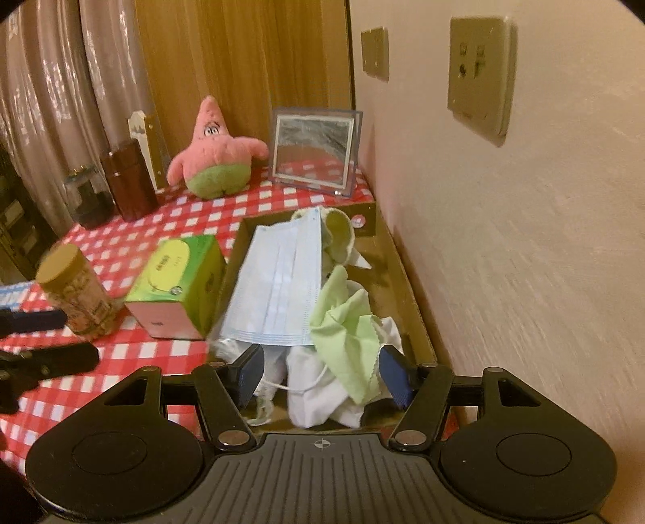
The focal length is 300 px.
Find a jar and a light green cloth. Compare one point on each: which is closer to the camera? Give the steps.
Jar: at (124, 166), depth ≈ 57.2 cm
Light green cloth: at (341, 321), depth ≈ 27.5 cm
Depths: 27.5 < 57.2
Closer to the camera: light green cloth
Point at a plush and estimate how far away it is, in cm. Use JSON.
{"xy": [213, 166], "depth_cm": 60.2}
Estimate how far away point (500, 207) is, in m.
0.186
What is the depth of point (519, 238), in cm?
16.8
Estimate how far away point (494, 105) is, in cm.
15.5
